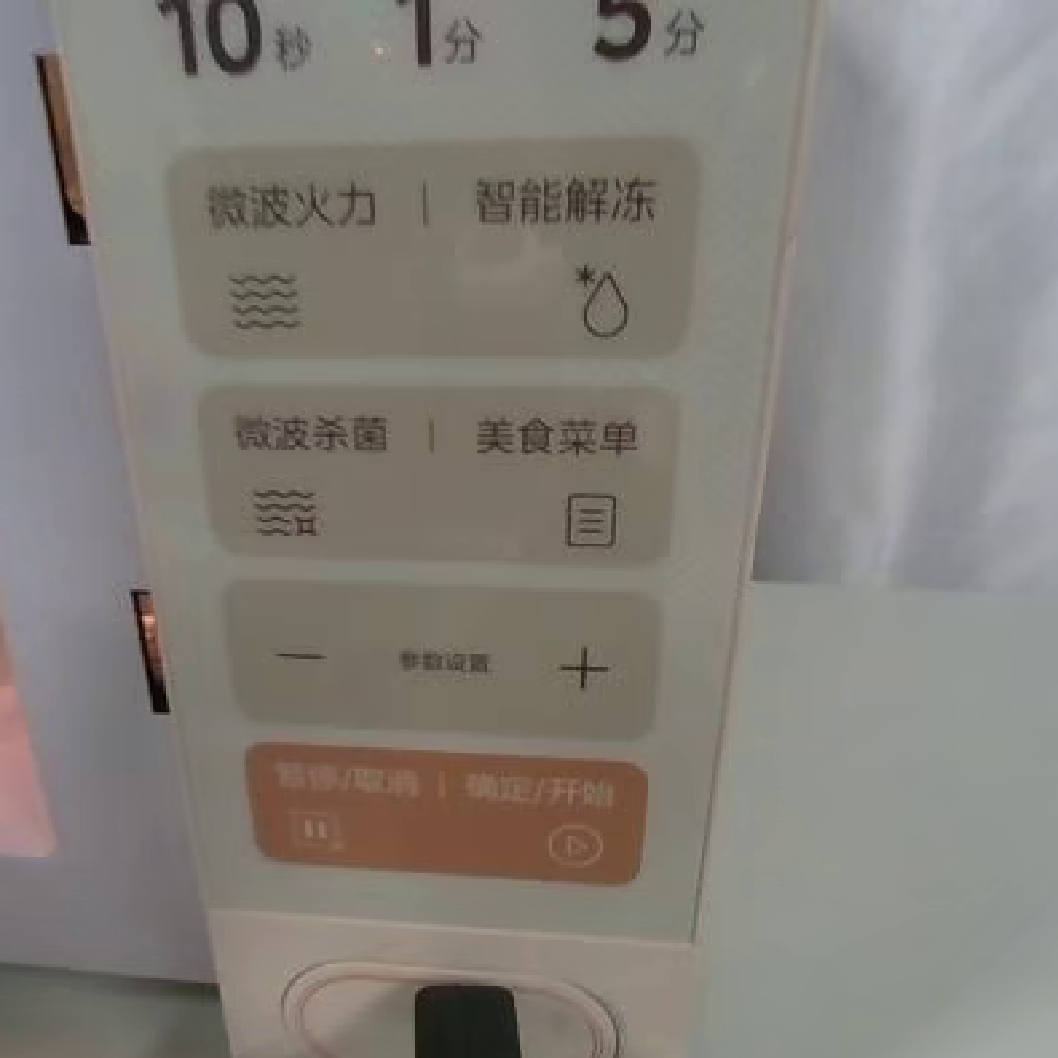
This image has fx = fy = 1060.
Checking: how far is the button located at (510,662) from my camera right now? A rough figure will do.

14 centimeters

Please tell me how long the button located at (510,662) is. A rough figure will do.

6 centimeters

